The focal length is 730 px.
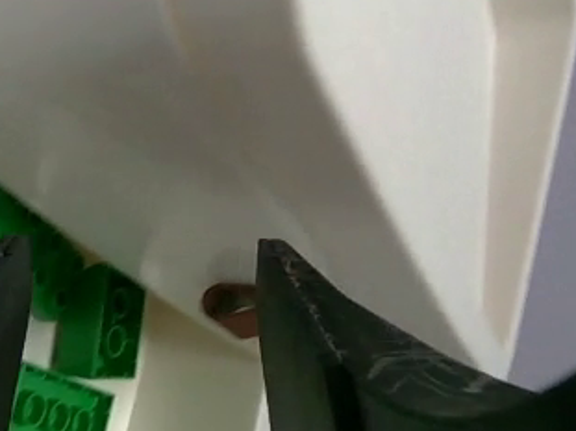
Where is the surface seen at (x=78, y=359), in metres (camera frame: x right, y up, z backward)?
(-0.085, -0.059, -0.290)

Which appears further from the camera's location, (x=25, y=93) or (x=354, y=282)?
(x=354, y=282)

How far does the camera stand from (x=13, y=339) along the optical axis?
0.127 meters

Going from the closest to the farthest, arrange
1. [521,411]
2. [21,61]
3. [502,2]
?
1. [521,411]
2. [21,61]
3. [502,2]

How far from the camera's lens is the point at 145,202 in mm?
174

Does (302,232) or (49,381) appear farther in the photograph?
(49,381)

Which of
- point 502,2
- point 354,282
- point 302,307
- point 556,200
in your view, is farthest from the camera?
point 556,200

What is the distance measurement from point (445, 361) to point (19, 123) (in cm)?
9.9

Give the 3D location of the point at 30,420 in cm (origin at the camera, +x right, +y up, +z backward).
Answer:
(-9.8, -7.9, -27.0)

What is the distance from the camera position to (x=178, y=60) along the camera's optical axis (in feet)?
0.386

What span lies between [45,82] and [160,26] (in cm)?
3.1

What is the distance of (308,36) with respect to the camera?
10.9cm

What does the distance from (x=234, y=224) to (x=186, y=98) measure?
56 millimetres

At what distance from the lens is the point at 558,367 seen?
0.677 meters

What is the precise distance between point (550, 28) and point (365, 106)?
0.261 metres

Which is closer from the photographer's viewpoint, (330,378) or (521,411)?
(521,411)

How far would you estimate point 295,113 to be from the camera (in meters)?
0.126

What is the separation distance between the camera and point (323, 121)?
127mm

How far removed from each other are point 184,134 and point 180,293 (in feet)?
0.348

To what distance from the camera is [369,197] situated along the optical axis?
15.1 cm

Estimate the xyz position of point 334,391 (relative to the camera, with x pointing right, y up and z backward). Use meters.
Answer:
(0.005, -0.018, -0.079)

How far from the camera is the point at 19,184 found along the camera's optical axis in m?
0.174
